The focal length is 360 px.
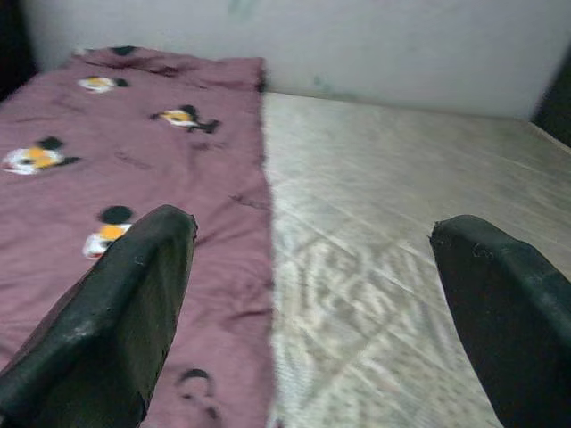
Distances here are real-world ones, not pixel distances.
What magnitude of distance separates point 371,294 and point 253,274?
19.2cm

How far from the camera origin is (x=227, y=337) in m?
0.449

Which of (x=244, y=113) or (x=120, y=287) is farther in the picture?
(x=244, y=113)

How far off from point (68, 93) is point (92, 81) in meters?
0.100

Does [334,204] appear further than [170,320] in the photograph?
Yes

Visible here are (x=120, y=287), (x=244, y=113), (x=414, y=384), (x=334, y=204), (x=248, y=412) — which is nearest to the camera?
(x=120, y=287)

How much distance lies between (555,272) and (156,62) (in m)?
1.312

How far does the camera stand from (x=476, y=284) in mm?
82

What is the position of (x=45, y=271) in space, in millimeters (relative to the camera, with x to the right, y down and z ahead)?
(-339, 83, 518)

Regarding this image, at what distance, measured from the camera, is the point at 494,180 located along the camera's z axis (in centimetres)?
97.3

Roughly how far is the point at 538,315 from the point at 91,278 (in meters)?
0.078

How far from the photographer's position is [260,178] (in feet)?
2.524

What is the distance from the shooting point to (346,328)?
0.524 m

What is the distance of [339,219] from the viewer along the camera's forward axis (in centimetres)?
73.3

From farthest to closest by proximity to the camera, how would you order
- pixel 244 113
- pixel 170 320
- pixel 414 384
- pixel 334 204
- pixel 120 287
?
1. pixel 244 113
2. pixel 334 204
3. pixel 414 384
4. pixel 170 320
5. pixel 120 287

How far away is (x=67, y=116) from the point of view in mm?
908

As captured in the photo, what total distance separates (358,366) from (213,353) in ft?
0.621

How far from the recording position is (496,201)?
88.0 centimetres

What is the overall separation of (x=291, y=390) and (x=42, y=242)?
0.434 meters

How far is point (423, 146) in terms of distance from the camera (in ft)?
3.563

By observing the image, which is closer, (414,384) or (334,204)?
(414,384)

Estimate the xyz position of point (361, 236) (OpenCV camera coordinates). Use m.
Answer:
(0.148, 0.047, 0.700)

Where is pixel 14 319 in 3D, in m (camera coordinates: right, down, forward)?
(-0.330, 0.131, 0.449)
